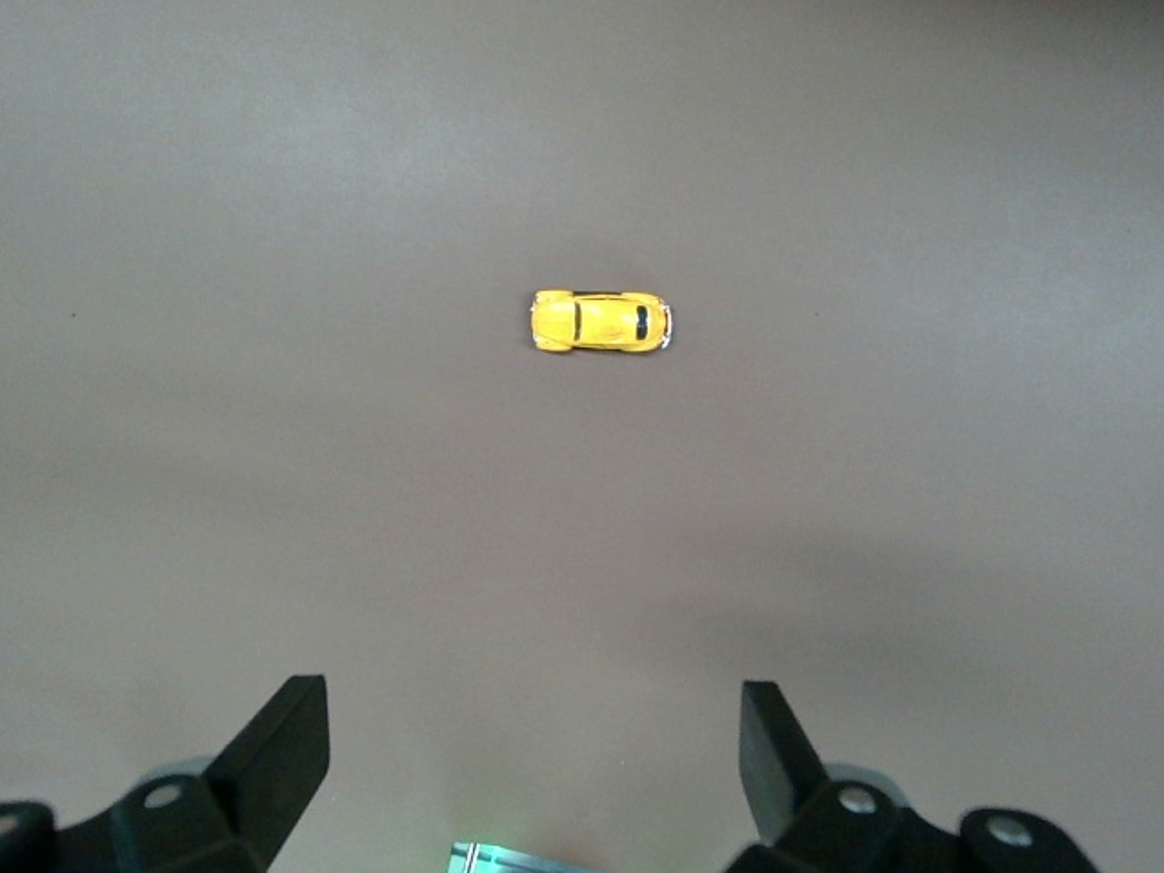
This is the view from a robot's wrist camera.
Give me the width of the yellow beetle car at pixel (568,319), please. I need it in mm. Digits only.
42
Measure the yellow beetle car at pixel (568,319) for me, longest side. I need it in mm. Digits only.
108
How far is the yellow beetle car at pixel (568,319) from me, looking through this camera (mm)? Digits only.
540
